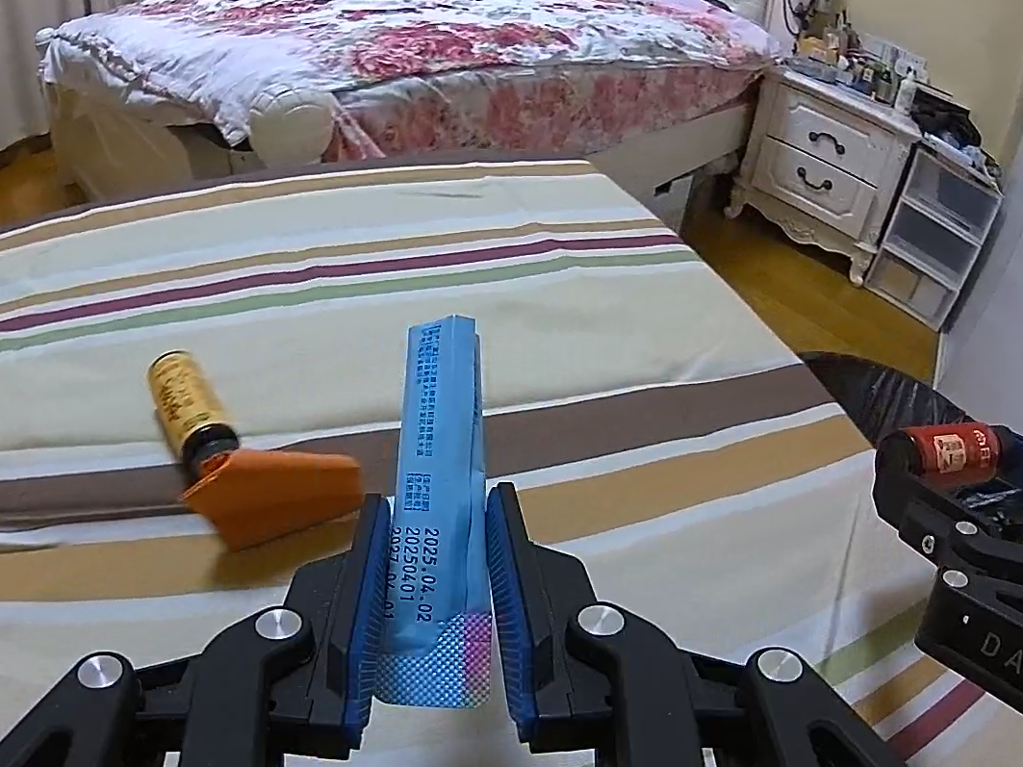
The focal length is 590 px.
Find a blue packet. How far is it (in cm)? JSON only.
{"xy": [437, 636], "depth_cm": 10.4}
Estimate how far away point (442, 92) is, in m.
0.73
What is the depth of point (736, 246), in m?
1.65
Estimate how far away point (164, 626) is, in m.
0.16
